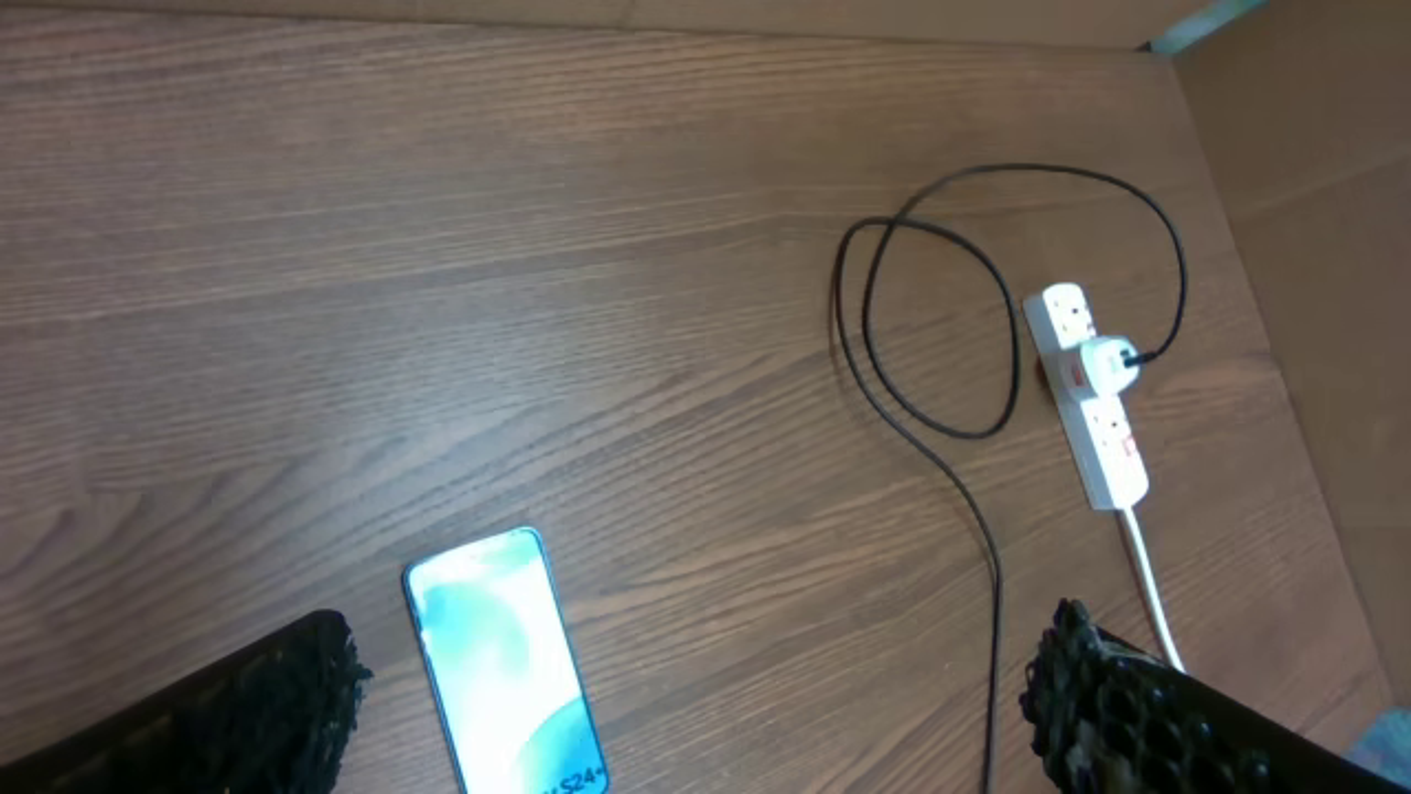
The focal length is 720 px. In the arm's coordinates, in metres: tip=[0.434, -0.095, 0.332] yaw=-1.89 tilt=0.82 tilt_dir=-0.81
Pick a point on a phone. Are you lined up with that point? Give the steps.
Phone: pixel (508, 684)
Where the gripper would land, going straight down: (423, 591)
Offset right in the image ≈ 0.049 m
Offset up in the image ≈ -0.050 m
Image right, in the arm's axes = (cos(yaw), sin(yaw)) = (cos(-1.89), sin(-1.89)) = (-0.314, -0.949)
Image up, in the arm's axes = (-sin(yaw), cos(yaw)) = (0.949, -0.314)
Move = offset right * image right + offset up * image up = 0.049 * (-0.314, -0.949) + (-0.050) * (0.949, -0.314) = (-0.063, -0.031) m
Goal = tip + move = (0.434, -0.095) + (-0.063, -0.031) = (0.371, -0.126) m
Distance to move = sqrt((-0.063)^2 + (-0.031)^2) = 0.070 m
Lined up (within 0.02 m)? 0.070 >= 0.02, so no
